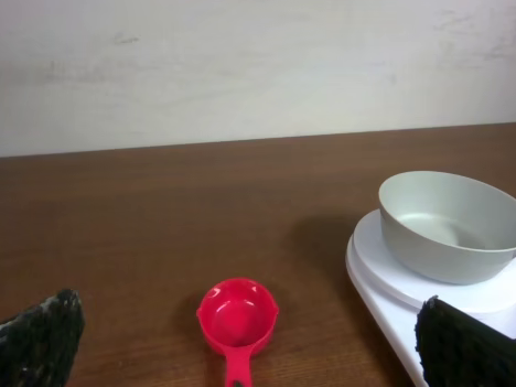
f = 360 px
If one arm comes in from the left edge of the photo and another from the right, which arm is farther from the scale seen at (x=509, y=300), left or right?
left
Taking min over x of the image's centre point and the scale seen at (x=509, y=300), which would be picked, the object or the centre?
the centre
